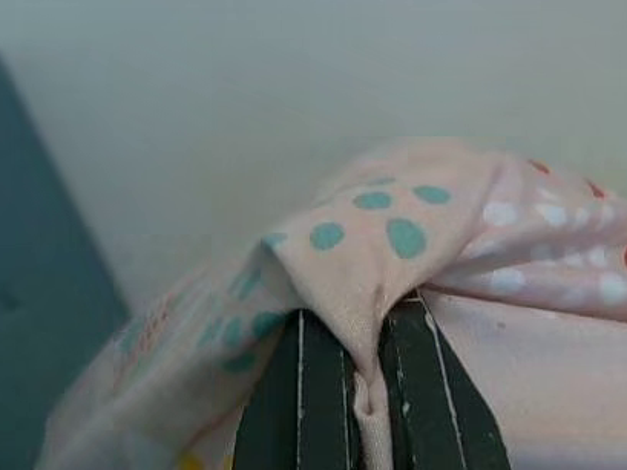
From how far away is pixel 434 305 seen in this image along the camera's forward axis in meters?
0.119

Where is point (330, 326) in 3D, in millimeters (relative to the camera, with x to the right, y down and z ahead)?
(2, 13, 87)

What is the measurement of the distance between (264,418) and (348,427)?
10 mm

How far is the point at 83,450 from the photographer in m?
0.131

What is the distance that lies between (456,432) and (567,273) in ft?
0.216

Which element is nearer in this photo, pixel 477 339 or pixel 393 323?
pixel 393 323

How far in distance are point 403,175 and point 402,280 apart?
31mm

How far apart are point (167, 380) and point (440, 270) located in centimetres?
5.3

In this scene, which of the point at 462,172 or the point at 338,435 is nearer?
the point at 338,435

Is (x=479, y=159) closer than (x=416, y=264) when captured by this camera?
No

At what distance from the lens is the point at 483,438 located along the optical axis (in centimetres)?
7.5

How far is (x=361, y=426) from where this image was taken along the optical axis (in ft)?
0.261

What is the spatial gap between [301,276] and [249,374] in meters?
0.025

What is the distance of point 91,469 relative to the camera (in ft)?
0.430

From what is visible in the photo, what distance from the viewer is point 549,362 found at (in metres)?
0.118

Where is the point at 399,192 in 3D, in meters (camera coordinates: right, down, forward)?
(0.015, -0.008, 0.113)

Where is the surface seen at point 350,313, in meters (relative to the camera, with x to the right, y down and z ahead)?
(0.005, 0.011, 0.086)

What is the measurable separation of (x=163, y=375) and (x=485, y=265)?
0.063 meters

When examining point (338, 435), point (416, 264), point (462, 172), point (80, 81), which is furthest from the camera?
point (80, 81)

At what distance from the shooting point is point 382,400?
8.2 centimetres

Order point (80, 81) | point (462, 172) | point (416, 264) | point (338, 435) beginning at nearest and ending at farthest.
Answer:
point (338, 435)
point (416, 264)
point (462, 172)
point (80, 81)

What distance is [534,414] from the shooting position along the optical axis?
108mm

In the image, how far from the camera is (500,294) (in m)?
0.123
